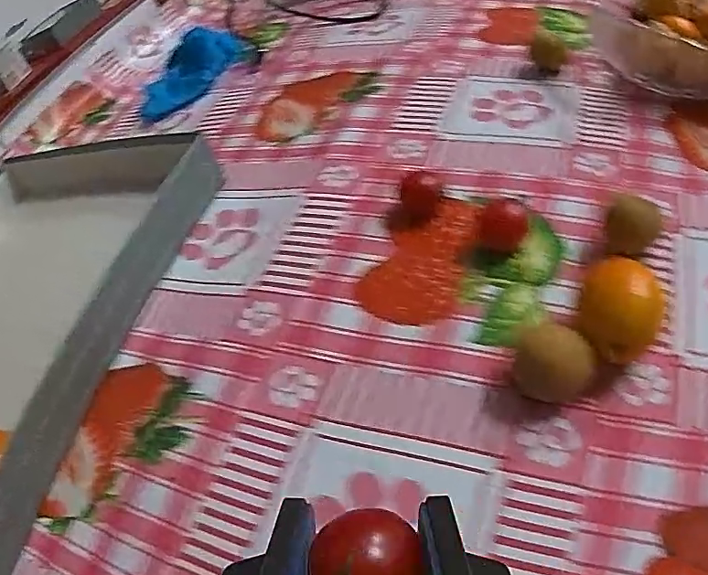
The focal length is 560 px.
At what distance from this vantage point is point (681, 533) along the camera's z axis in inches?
5.47

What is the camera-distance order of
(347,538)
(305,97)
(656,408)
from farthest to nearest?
(305,97), (656,408), (347,538)

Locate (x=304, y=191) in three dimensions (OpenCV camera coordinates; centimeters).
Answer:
(-2.6, -5.0, 28.9)

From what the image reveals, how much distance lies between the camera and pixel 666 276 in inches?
7.95

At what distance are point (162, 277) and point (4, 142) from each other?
63.59 inches

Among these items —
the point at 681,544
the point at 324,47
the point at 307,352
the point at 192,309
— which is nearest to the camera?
the point at 681,544

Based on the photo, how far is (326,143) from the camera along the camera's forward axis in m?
0.32

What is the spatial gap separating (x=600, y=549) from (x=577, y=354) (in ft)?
0.20

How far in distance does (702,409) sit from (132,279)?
244 millimetres

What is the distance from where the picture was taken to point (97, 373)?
0.23 metres

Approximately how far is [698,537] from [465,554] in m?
0.10

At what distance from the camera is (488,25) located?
380mm

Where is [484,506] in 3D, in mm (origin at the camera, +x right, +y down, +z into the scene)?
(41, 68, 163)

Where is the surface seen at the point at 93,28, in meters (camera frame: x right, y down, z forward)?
(-0.940, -0.978, 1.763)

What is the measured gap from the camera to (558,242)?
22.7 cm

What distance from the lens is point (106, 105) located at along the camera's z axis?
0.46 m

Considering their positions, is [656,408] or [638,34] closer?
[656,408]

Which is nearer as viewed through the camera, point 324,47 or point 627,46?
point 627,46

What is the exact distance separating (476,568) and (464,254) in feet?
0.54

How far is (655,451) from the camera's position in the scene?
6.25 inches

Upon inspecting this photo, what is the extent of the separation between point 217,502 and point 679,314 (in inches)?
7.31

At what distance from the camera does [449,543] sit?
92mm

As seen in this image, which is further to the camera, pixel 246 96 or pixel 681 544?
pixel 246 96
